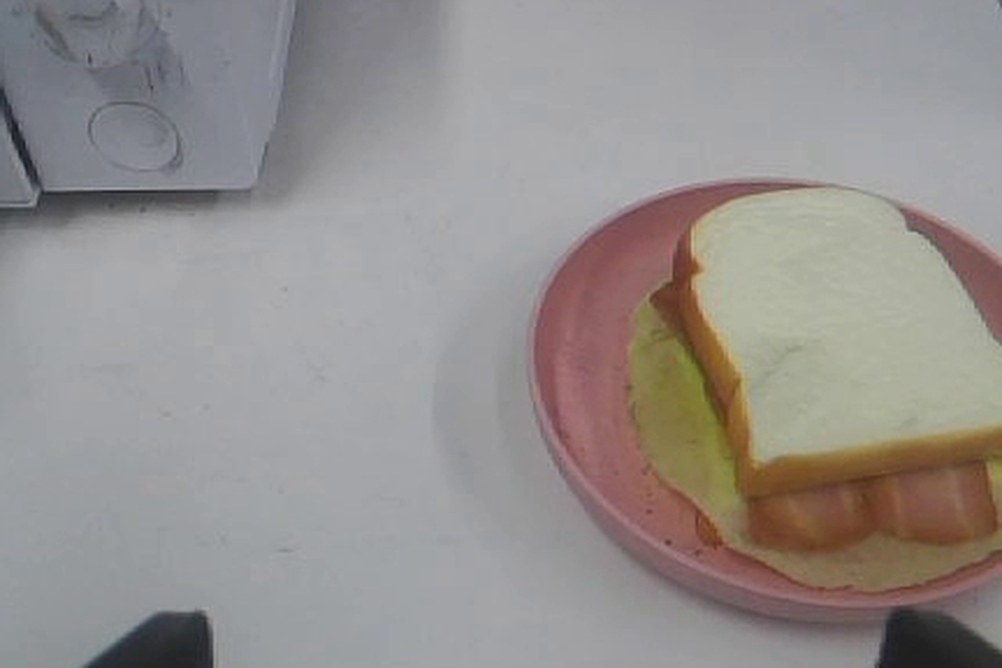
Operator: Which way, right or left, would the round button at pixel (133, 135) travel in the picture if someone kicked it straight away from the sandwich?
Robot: left
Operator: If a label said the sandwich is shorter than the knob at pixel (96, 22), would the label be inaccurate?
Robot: yes
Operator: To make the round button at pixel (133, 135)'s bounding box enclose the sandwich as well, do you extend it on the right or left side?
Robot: right
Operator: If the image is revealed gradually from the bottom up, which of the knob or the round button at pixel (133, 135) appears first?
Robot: the round button
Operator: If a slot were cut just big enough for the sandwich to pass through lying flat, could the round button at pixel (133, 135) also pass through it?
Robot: yes
